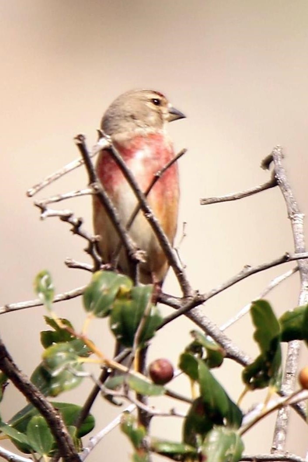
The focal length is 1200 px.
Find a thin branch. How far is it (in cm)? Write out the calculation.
Pixel: (154, 225)
Edges: (112, 146), (191, 296)
Apparent size = sqrt((191 - 112)**2 + (296 - 146)**2) = 170 px
True size ~ 8.5 cm
Depth = focal length * true size / apparent size = 1200 * 8.5 / 170 = 60.0 cm
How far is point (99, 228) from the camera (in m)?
0.851
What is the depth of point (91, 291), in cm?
50.9
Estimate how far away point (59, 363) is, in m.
0.504
